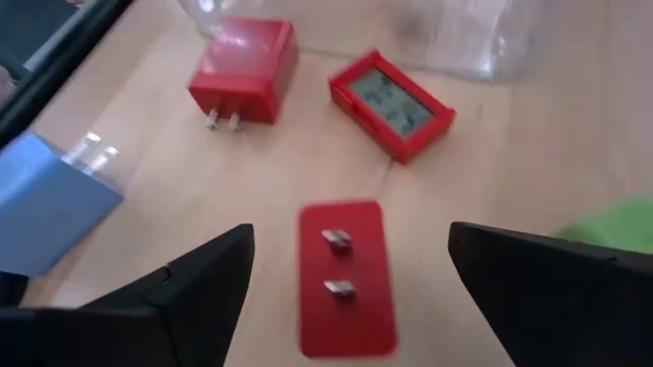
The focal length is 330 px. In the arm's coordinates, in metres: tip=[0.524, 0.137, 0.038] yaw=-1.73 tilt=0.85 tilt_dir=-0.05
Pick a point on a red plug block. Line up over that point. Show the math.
Red plug block: pixel (345, 275)
Spot straight below the gripper: (357, 239)
Gap right in the picture ~ -0.004 m
Gap up in the picture ~ -0.013 m
Picture right, in the arm's axes = (cos(yaw), sin(yaw)) = (cos(-1.73), sin(-1.73)) = (-0.159, -0.987)
Picture up, in the arm's axes = (-sin(yaw), cos(yaw)) = (0.987, -0.159)
Move = gap right * picture right + gap up * picture up = -0.004 * (-0.159, -0.987) + (-0.013) * (0.987, -0.159) = (-0.012, 0.006) m
New position = tip + move = (0.524, 0.137) + (-0.012, 0.006) = (0.512, 0.143) m
Length of the move = sqrt((-0.012)**2 + 0.006**2) = 0.013 m
Lined up before moving (within 0.02 m)? 0.013 < 0.02, so yes
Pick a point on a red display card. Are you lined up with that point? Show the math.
Red display card: pixel (393, 104)
Spot straight below the gripper: (357, 239)
Gap right in the picture ~ 0.021 m
Gap up in the picture ~ 0.083 m
Picture right, in the arm's axes = (cos(yaw), sin(yaw)) = (cos(-1.73), sin(-1.73)) = (-0.159, -0.987)
Picture up, in the arm's axes = (-sin(yaw), cos(yaw)) = (0.987, -0.159)
Move = gap right * picture right + gap up * picture up = 0.021 * (-0.159, -0.987) + 0.083 * (0.987, -0.159) = (0.079, -0.034) m
New position = tip + move = (0.524, 0.137) + (0.079, -0.034) = (0.603, 0.103) m
Length of the move = sqrt(0.079**2 + (-0.034)**2) = 0.086 m
Lined up (within 0.02 m)? 0.086 >= 0.02, so no
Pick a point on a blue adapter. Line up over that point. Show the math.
Blue adapter: pixel (51, 199)
Spot straight below the gripper: (357, 239)
Gap right in the picture ~ -0.137 m
Gap up in the picture ~ 0.028 m
Picture right, in the arm's axes = (cos(yaw), sin(yaw)) = (cos(-1.73), sin(-1.73)) = (-0.159, -0.987)
Picture up, in the arm's axes = (-sin(yaw), cos(yaw)) = (0.987, -0.159)
Move = gap right * picture right + gap up * picture up = -0.137 * (-0.159, -0.987) + 0.028 * (0.987, -0.159) = (0.049, 0.131) m
New position = tip + move = (0.524, 0.137) + (0.049, 0.131) = (0.573, 0.268) m
Length of the move = sqrt(0.049**2 + 0.131**2) = 0.140 m
Lined up before moving (within 0.02 m)? 0.140 >= 0.02, so no
